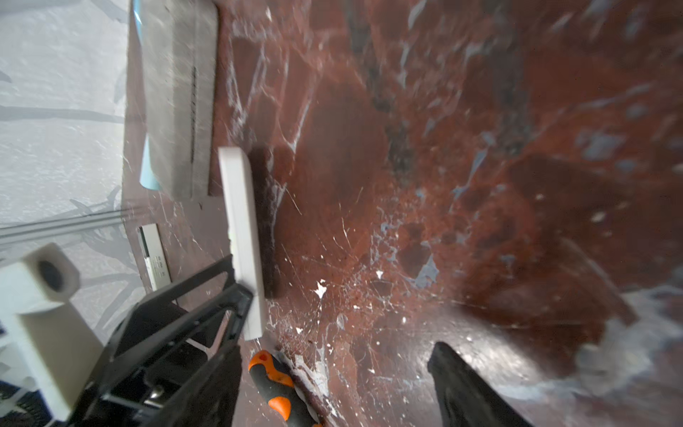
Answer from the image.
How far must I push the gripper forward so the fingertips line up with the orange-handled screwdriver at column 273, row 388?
About 0.06 metres
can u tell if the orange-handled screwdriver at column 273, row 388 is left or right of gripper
Left
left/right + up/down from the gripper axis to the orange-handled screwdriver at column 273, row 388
0.05 metres to the left, 0.12 metres down
